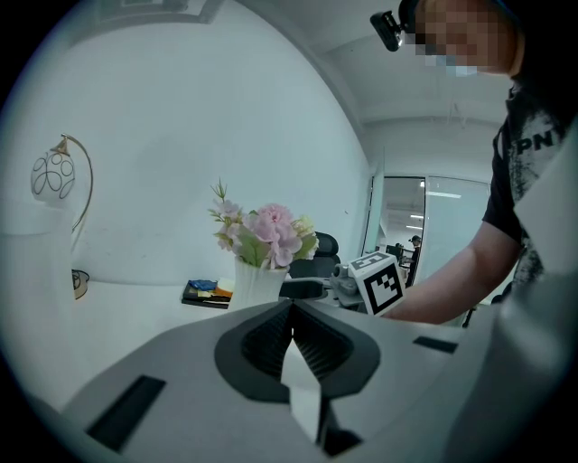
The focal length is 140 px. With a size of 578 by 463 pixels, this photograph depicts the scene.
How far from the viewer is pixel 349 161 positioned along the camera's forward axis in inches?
52.76

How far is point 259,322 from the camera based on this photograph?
0.228ft

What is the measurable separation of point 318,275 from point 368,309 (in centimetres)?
73.9

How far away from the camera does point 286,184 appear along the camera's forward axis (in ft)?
2.382

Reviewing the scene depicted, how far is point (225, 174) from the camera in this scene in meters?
0.481

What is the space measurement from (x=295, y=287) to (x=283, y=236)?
0.126m

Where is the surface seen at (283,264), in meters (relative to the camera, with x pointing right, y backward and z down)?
(-0.007, -0.132, 0.032)

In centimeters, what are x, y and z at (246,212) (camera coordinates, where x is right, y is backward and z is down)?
(-19.3, -57.8, -8.4)

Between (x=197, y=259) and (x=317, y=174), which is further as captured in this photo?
(x=317, y=174)

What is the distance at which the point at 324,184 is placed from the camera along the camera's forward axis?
1013 mm

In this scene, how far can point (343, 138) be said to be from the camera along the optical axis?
1.186m

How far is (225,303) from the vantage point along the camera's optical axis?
0.383 metres

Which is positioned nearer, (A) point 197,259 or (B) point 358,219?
(A) point 197,259

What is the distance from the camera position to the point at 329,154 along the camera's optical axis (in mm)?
1010

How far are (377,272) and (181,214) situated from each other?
54.9cm

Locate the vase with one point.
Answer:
[248,284]

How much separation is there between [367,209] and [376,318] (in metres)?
2.331

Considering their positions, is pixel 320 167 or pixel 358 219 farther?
pixel 358 219
